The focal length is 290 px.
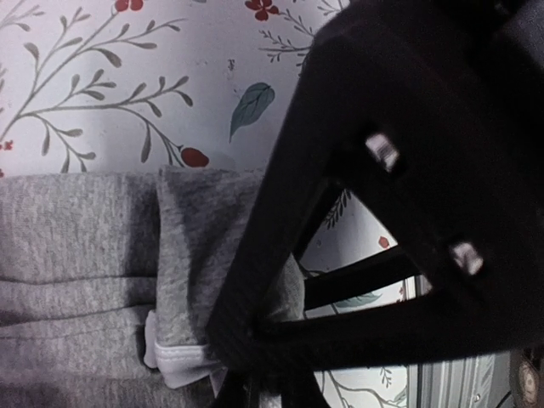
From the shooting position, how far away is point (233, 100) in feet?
0.364

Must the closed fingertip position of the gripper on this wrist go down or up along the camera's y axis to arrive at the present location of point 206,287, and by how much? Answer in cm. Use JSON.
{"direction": "up", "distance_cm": 2.7}

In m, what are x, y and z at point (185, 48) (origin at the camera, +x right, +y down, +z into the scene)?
(-0.034, -0.061, 0.103)

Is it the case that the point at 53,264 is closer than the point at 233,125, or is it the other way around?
the point at 53,264

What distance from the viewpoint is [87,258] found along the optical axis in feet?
0.259

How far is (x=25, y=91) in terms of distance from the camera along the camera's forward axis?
0.240ft

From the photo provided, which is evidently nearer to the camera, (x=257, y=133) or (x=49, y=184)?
(x=49, y=184)

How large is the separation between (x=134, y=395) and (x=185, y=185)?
0.260 ft

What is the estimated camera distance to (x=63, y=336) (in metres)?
0.071

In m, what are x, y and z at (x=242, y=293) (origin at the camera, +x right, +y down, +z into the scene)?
(-0.006, 0.021, 0.062)

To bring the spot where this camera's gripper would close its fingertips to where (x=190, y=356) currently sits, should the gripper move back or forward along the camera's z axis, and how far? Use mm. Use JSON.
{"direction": "back", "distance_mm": 18}

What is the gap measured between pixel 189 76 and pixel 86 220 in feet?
0.213

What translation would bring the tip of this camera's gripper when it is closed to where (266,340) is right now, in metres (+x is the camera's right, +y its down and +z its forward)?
(-0.001, -0.019, -0.031)

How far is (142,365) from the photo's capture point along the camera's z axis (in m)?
0.083

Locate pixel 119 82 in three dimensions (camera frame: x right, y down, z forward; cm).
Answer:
(-5.5, -4.3, 9.0)

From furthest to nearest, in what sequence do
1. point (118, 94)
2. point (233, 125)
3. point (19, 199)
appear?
1. point (233, 125)
2. point (118, 94)
3. point (19, 199)

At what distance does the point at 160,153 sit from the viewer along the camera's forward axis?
0.096 metres

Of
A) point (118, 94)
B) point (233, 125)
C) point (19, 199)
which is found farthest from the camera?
point (233, 125)

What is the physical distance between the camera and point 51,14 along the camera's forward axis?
76 millimetres

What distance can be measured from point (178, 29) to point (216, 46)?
18mm

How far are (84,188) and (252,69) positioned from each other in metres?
0.082

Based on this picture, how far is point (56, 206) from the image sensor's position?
0.240 ft

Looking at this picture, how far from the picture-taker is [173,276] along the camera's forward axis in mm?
75

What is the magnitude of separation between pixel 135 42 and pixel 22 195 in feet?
0.228

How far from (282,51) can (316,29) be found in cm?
3.2

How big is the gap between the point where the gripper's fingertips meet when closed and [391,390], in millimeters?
114

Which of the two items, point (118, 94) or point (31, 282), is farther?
point (118, 94)
